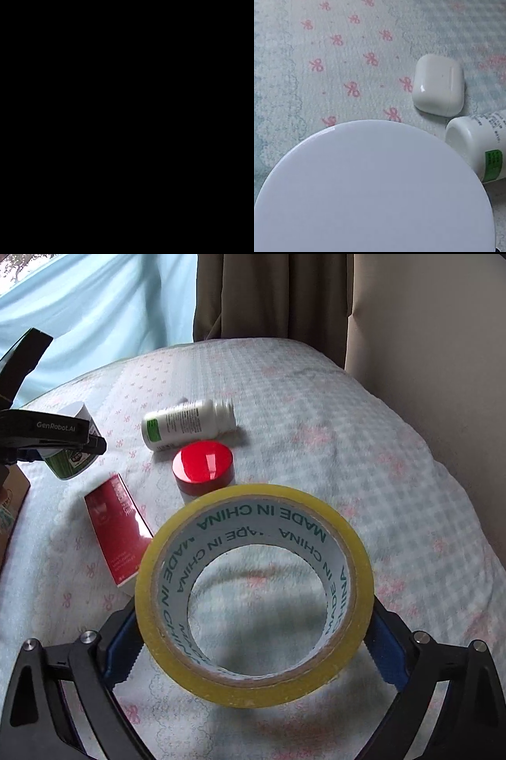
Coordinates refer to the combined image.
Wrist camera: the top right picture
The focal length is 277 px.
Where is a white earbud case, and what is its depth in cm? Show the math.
Location: (438, 84)
Endpoints: (412, 81), (464, 89)
Apparent size = √((464 − 412)² + (89 − 81)²) = 53 px
Real size ≈ 4.3 cm
Depth = focal length × real size ÷ apparent size = 277 × 4.3 ÷ 53 = 22.5 cm
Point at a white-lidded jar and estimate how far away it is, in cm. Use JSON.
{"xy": [373, 238], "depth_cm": 7.1}
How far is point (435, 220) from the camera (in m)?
0.073
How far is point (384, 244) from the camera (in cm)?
7.1
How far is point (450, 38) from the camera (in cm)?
26.0
